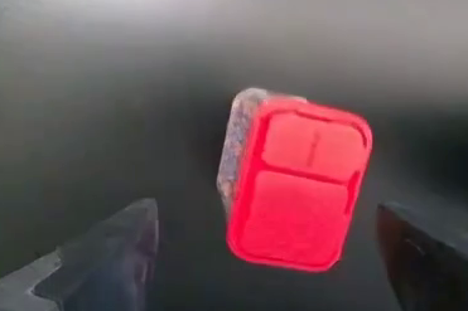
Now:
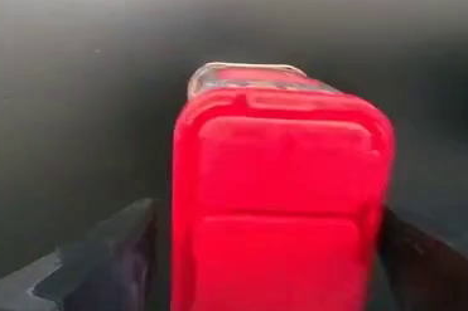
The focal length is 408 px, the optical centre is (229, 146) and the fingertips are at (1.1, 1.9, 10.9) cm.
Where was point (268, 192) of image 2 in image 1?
[301, 164]
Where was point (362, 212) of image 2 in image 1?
[352, 181]
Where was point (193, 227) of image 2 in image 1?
[255, 176]
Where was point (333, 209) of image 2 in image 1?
[336, 176]
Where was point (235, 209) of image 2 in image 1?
[281, 172]
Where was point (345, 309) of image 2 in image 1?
[334, 241]
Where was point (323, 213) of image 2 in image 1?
[330, 181]
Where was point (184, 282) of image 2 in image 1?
[241, 212]
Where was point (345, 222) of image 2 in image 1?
[341, 186]
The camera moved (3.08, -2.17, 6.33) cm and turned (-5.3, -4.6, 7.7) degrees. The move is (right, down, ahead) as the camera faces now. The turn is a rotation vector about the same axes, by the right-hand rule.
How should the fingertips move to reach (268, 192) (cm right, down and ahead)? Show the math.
Same point in image 1: (301, 164)
Lens distortion: small
Corrected for the turn = (301, 164) rotated by (5.3, 4.6, -7.7) degrees = (335, 114)
Disparity in y = 114 - 192 = -78 px
Pixels from centre = 114 - 146 = -32 px
Depth = (focal length · move down - pixels from centre · move ahead) / disparity = (408 · (-2.17) - (-32) · 6.33) / (-78) = (-885.36 - (-202.56)) / (-78) = -682.8 / (-78) = 8.8 cm
Right of the camera = (x - centre x) · depth / focal length = (268 - 229) · 8.8 / 408 = 0.8 cm
Down from the camera = (y - centre y) · depth / focal length = (192 - 146) · 8.8 / 408 = 1.0 cm
Offset = (right, down, depth) - fingertips = (0.8, 1.0, 8.8) - (1.1, 1.9, 10.9) = (-0.3, -0.9, -2.1) cm
Would the fingertips close on that exact spot? maybe
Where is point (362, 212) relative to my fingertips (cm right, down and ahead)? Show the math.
Same point in image 1: (352, 181)
Lens distortion: small
Corrected for the turn = (352, 181) rotated by (5.3, 4.6, -7.7) degrees = (390, 124)
Disparity in y = 124 - 212 = -88 px
Pixels from centre = 124 - 146 = -22 px
Depth = (focal length · move down - pixels from centre · move ahead) / disparity = (408 · (-2.17) - (-22) · 6.33) / (-88) = (-885.36 - (-139.26)) / (-88) = -746.1 / (-88) = 8.5 cm
Right of the camera = (x - centre x) · depth / focal length = (362 - 229) · 8.5 / 408 = 2.8 cm
Down from the camera = (y - centre y) · depth / focal length = (212 - 146) · 8.5 / 408 = 1.4 cm
Offset = (right, down, depth) - fingertips = (2.8, 1.4, 8.5) - (1.1, 1.9, 10.9) = (1.7, -0.5, -2.4) cm
Would the fingertips close on that exact spot? maybe
